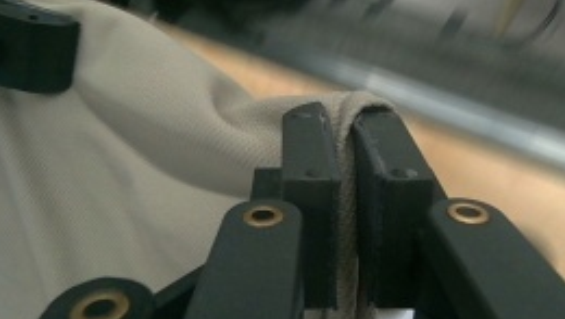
[INFO] greater camera distance (pixel (442, 224), pixel (64, 16)): pixel (64, 16)
[INFO] pixel (411, 289) vs pixel (561, 87) closest: pixel (411, 289)
[INFO] measured distance pixel (411, 289) to pixel (526, 100): 1.50 m
[INFO] pixel (403, 96) → pixel (561, 87) length: 0.48 m
[INFO] pixel (403, 96) depth estimate: 1.44 m
